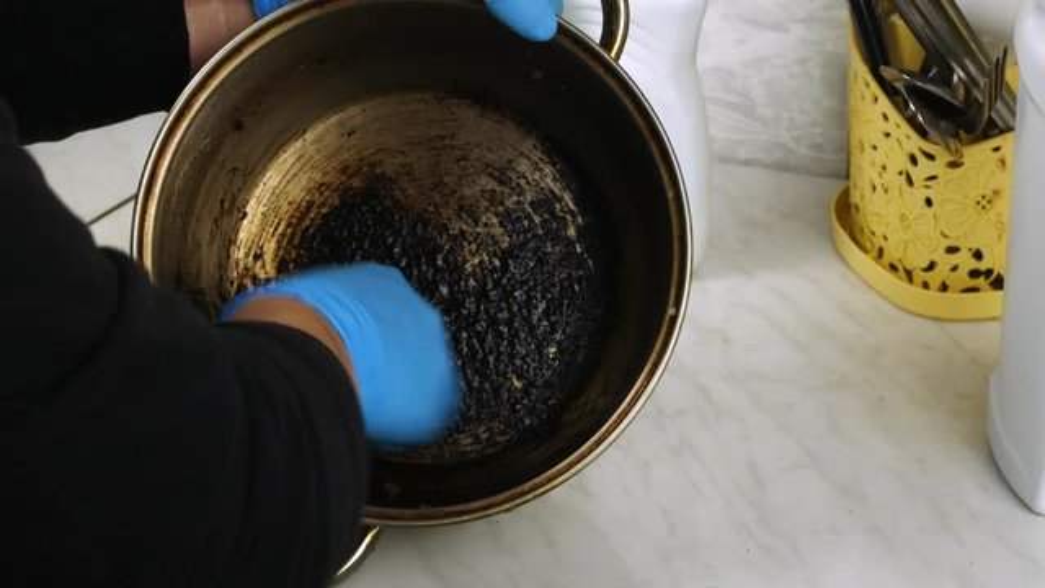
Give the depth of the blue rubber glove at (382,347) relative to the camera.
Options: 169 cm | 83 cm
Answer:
83 cm
